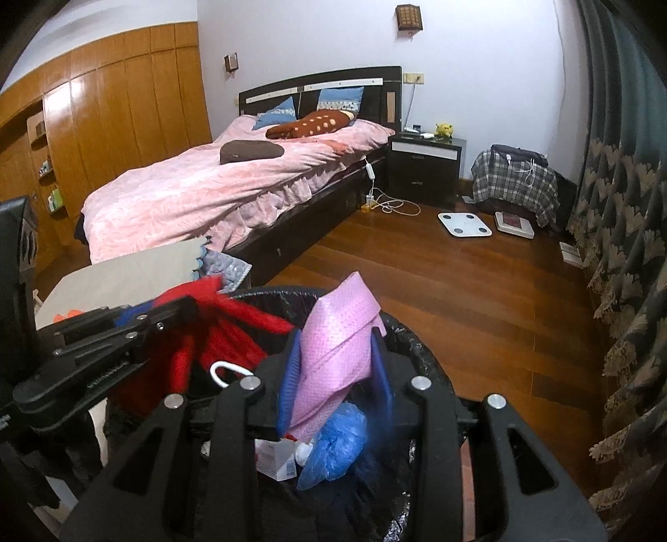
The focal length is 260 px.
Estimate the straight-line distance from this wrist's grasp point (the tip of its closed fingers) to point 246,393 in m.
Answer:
0.066

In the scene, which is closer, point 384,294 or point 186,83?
point 384,294

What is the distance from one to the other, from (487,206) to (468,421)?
1.806m

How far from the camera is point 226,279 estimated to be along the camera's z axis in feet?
1.797

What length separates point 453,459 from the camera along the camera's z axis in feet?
0.145

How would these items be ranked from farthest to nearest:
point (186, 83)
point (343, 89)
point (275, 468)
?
point (186, 83)
point (343, 89)
point (275, 468)

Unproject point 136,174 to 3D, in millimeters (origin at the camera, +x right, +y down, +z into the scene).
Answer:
(-1472, -744, 1374)

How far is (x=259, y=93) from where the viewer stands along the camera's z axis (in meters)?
2.150

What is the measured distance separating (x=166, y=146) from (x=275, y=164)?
2684mm

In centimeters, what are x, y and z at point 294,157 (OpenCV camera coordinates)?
(-17.9, -53.0, 107.2)

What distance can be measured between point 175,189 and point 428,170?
143.9 centimetres

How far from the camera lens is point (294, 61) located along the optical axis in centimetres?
178.8

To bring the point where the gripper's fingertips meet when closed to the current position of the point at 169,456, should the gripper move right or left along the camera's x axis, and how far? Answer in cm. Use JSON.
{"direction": "left", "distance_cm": 4.2}

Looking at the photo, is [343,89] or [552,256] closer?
[552,256]

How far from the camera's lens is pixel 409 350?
0.239 m

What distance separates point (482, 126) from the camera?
4.461 ft

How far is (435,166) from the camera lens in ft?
4.729

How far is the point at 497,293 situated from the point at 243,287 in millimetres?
995

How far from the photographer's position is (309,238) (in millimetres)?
1279

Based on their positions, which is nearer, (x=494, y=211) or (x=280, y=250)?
(x=280, y=250)

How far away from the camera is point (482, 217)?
1.456m

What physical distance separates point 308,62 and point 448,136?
1444mm

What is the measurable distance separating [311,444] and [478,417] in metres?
0.266

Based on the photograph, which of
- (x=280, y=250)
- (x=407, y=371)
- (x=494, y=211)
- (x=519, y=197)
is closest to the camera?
(x=407, y=371)

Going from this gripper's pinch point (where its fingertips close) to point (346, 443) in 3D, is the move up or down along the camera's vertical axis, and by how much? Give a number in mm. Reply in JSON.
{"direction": "down", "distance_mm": 146}

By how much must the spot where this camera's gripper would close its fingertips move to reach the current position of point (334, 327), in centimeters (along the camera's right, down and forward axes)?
(-0.1, -1.4, -2.3)

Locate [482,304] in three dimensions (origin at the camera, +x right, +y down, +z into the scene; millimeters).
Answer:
(602, 127, 909)
